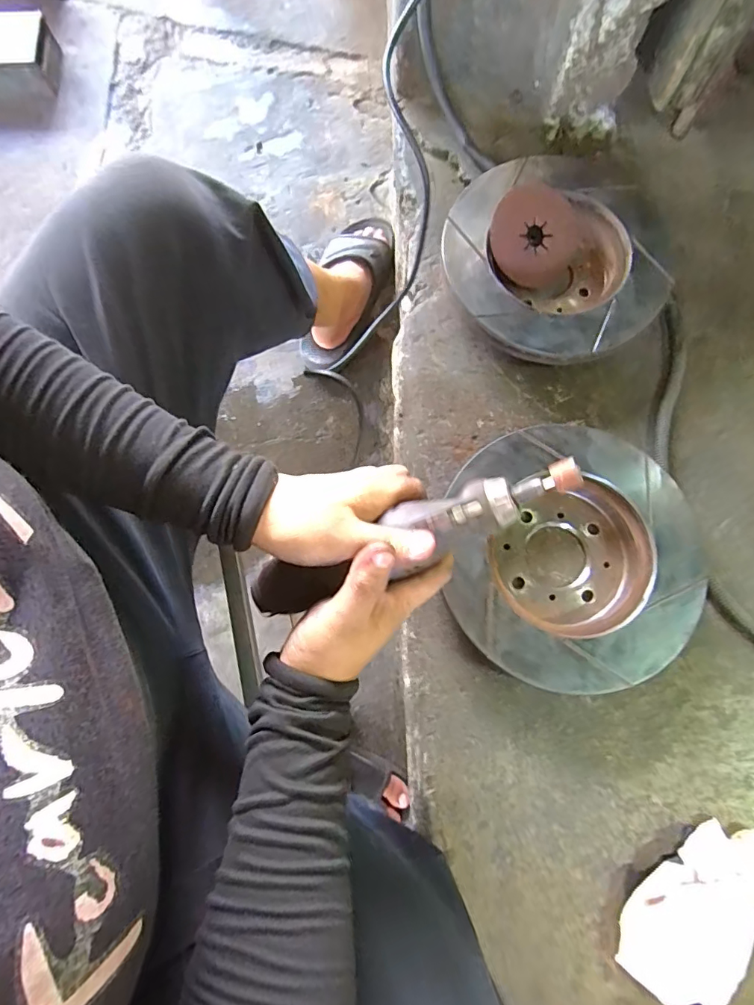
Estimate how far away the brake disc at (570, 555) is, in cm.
48.5
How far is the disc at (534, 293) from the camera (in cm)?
56.3
